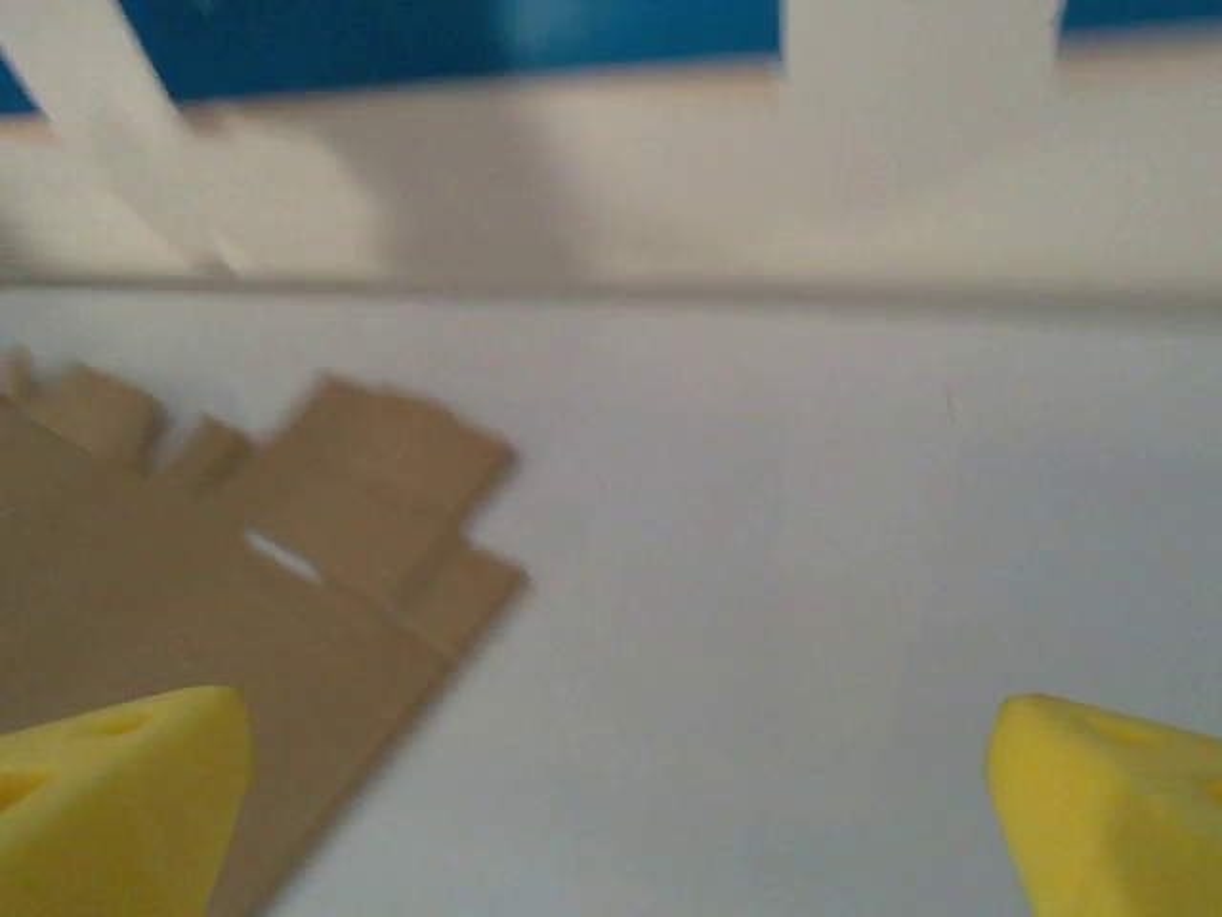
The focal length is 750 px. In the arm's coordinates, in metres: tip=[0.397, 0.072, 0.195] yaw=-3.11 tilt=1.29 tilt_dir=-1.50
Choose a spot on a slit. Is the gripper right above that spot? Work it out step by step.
Slit: pixel (283, 556)
Where the gripper would land: below the image
Error right in the image ~ -0.192 m
Error up in the image ~ 0.191 m
Image right, in the arm's axes = (cos(yaw), sin(yaw)) = (cos(-3.11), sin(-3.11)) = (-1.000, -0.032)
Image up, in the arm's axes = (-sin(yaw), cos(yaw)) = (0.032, -1.000)
Move = error right * image right + error up * image up = -0.192 * (-1.000, -0.032) + 0.191 * (0.032, -1.000) = (0.198, -0.185) m
Goal = tip + move = (0.397, 0.072) + (0.198, -0.185) = (0.595, -0.113) m
Length of the move = sqrt(0.198**2 + (-0.185)**2) = 0.271 m
Lined up (within 0.02 m)? 0.271 >= 0.02, so no
